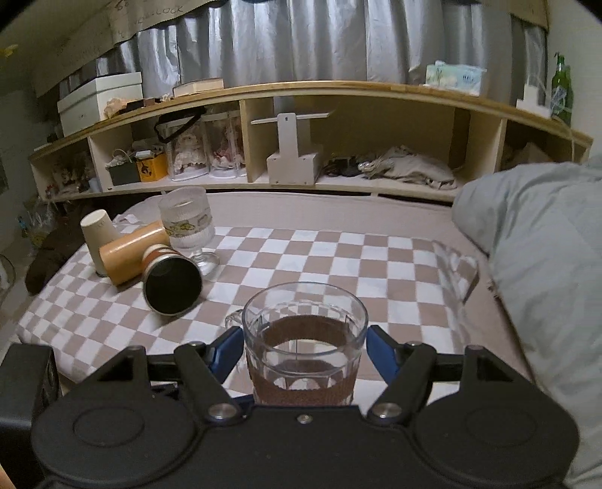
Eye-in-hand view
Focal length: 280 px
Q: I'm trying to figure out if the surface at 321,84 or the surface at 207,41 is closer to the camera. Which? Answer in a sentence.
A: Of the surface at 321,84 and the surface at 207,41, the shallower in depth is the surface at 321,84.
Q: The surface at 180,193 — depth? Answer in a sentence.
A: The distance between the lens and the surface at 180,193 is 36.8 cm.
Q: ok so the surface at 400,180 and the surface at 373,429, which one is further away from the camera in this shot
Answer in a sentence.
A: Of the two, the surface at 400,180 and the surface at 373,429, the farther is the surface at 400,180.
